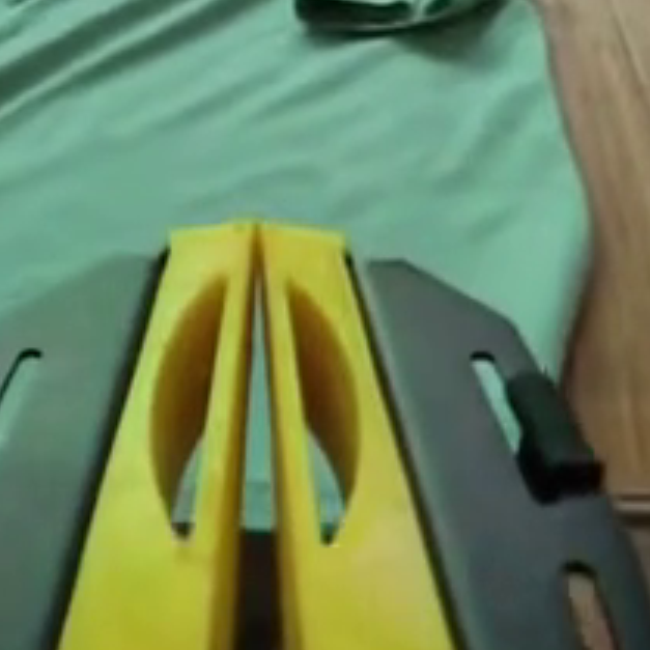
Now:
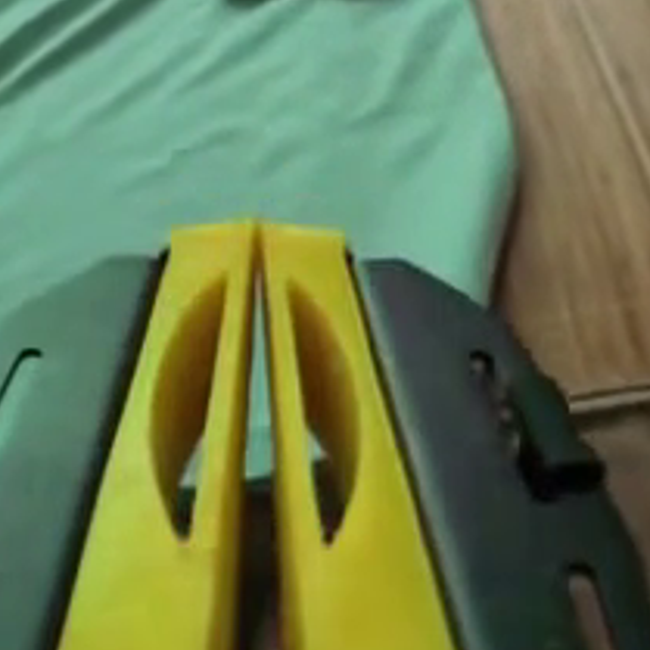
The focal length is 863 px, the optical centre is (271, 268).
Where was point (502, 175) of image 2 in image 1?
[576, 266]
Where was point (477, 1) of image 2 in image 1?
[558, 87]
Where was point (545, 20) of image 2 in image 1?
[623, 118]
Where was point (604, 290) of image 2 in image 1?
out of view
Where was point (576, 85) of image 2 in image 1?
out of view
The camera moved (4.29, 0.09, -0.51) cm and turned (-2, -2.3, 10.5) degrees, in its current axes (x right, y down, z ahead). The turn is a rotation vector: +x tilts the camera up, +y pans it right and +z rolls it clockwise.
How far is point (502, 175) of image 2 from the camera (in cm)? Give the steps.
In image 1: (576, 266)
Lens distortion: too large to triangulate
Depth ≈ 35.8 cm
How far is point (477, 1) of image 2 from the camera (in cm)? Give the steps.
In image 1: (558, 87)
Lens distortion: too large to triangulate
Depth ≈ 47.2 cm
